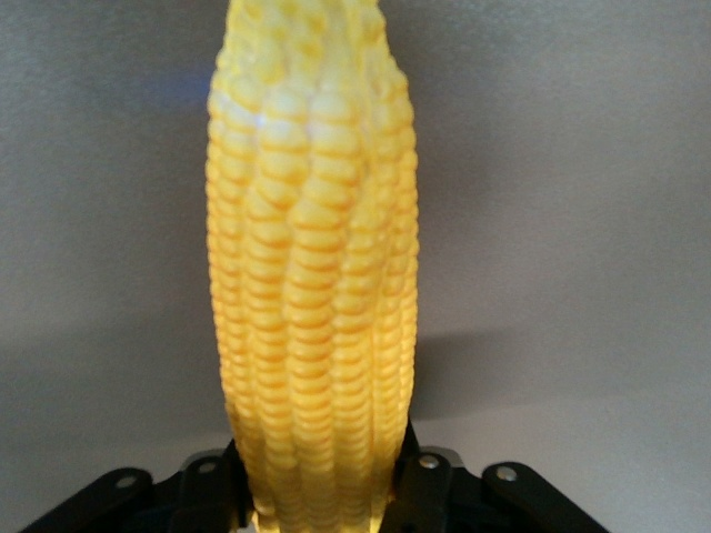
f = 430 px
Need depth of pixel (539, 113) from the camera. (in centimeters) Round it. 10
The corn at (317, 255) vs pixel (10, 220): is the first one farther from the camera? No.
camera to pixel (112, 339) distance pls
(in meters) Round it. 0.13
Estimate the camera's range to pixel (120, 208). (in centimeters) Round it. 11
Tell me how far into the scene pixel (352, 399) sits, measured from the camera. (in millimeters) 97
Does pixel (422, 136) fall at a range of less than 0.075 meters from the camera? No.
